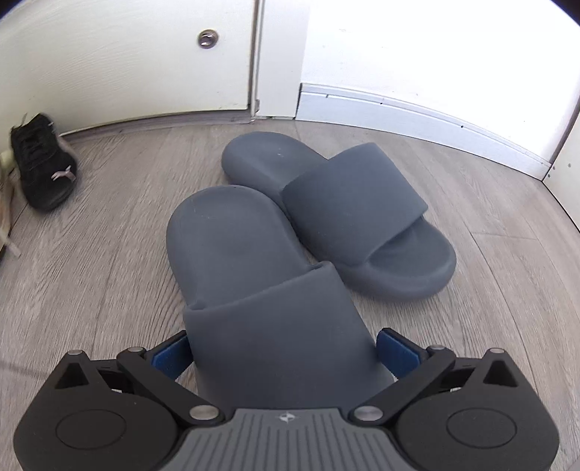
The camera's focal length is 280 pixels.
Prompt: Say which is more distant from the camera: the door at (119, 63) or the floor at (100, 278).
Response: door

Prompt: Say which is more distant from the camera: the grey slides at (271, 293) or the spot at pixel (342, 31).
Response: spot at pixel (342, 31)

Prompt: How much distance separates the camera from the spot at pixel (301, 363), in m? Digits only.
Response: 0.104

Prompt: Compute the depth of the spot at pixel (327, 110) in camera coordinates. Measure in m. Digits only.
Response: 0.452

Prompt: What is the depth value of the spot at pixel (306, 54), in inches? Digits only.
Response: 14.9

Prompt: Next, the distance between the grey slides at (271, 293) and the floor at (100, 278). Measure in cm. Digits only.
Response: 17.5

